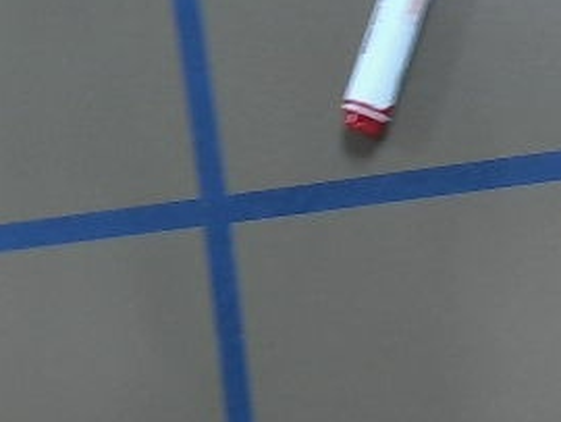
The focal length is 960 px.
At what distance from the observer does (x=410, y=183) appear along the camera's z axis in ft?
1.077

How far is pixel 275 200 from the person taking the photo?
0.341 metres

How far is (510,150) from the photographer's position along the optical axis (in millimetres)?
319

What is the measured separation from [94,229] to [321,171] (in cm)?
8.5

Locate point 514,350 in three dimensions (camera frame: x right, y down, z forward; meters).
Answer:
(0.078, 0.047, 0.313)

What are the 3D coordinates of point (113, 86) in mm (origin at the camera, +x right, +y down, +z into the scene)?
(-59, -44, 362)

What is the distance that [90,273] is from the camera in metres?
0.358

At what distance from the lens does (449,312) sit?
1.052 ft

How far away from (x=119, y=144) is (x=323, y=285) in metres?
0.090

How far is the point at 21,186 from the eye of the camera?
0.368 m

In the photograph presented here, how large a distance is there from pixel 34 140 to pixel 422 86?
0.470ft

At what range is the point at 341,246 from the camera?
13.12 inches

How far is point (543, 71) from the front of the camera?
0.319 metres

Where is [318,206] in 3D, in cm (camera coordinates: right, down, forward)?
(1.4, -0.1, 33.7)

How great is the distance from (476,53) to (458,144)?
32 mm

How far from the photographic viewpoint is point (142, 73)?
359mm
